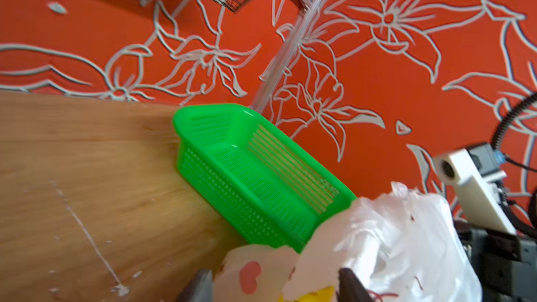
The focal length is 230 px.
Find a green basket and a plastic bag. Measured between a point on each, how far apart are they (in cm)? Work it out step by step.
Green basket: at (270, 189), depth ≈ 54.3 cm
Plastic bag: at (373, 233), depth ≈ 16.1 cm
Gap in the image plane ≈ 8.7 cm
Depth gap = 54.3 - 16.1 = 38.2 cm
Distance = √(gap in the image plane² + depth gap²) = √(8.7² + 38.2²) = 39.2 cm
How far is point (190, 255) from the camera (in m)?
0.323
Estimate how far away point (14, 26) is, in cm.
34.5
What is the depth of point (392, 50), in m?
0.640
